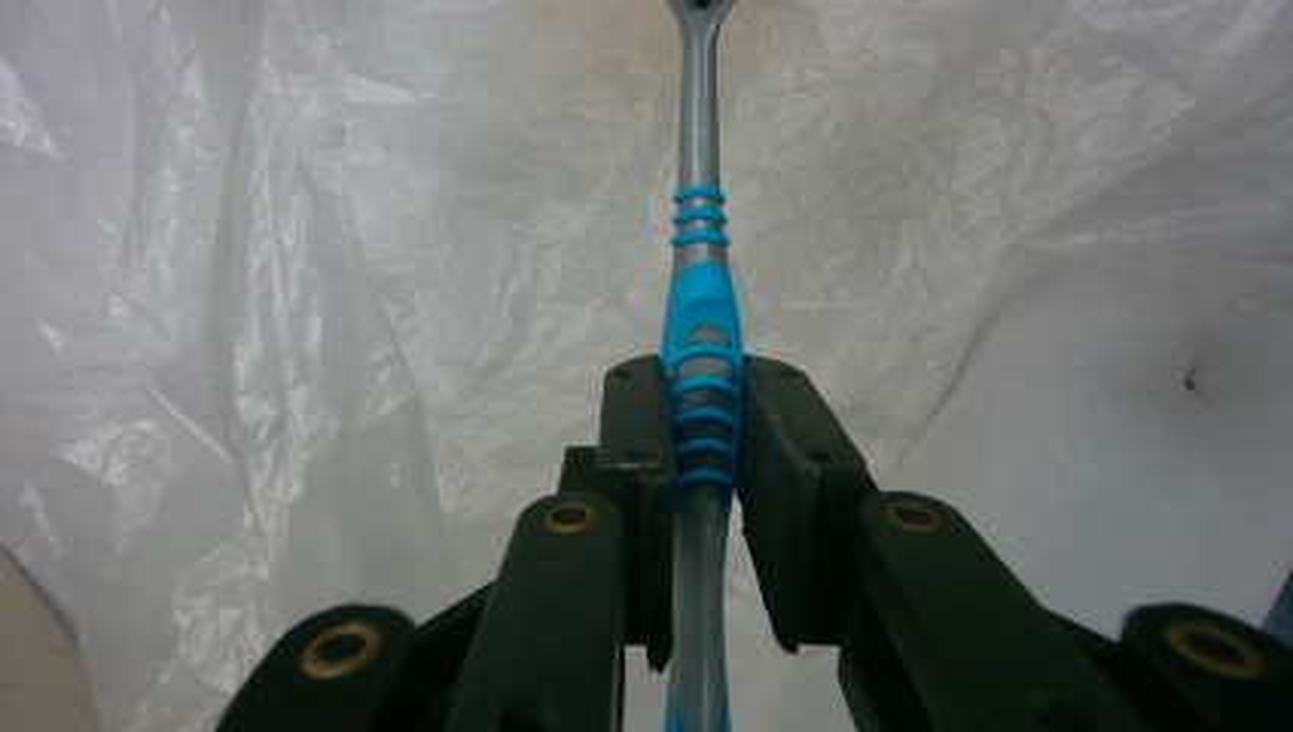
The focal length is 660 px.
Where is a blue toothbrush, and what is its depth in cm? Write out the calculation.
Location: (702, 358)
Endpoints: (663, 366), (742, 366)
Size in pixels = 742 − 663 = 79 px
Actual size ≈ 1.2 cm
Depth = focal length × actual size ÷ size in pixels = 660 × 1.2 ÷ 79 = 10.0 cm
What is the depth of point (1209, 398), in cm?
20.3
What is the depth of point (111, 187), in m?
0.233
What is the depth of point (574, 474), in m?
0.085
